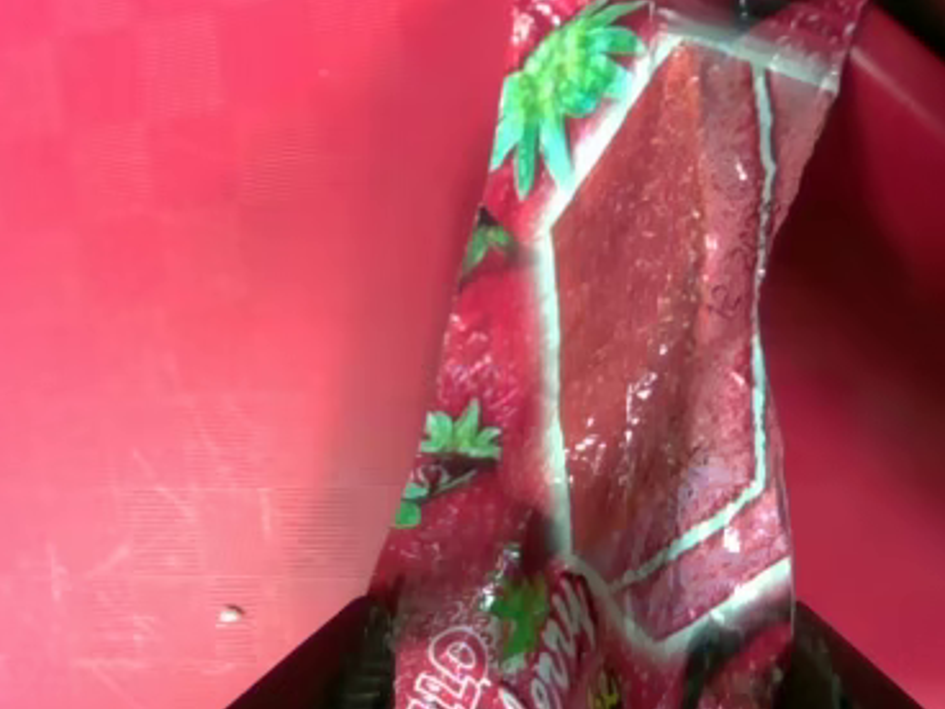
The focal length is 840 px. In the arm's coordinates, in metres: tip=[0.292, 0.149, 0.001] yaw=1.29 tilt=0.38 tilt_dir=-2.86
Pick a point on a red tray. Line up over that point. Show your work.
Red tray: at (132, 78)
Where the gripper would land: (576, 636)
Gap right in the image ≈ -0.065 m
Gap up in the image ≈ 0.067 m
Image right, in the arm's axes = (cos(yaw), sin(yaw)) = (cos(1.29), sin(1.29)) = (0.277, 0.961)
Image up, in the arm's axes = (-sin(yaw), cos(yaw)) = (-0.961, 0.277)
Move = gap right × image right + gap up × image up = -0.065 × (0.277, 0.961) + 0.067 × (-0.961, 0.277) = (-0.082, -0.044) m
New position = tip + move = (0.292, 0.149) + (-0.082, -0.044) = (0.210, 0.105) m
Length of the move = √((-0.082)² + (-0.044)²) = 0.093 m
Lined up to begin with (within 0.02 m)? 0.093 ≥ 0.02, so no
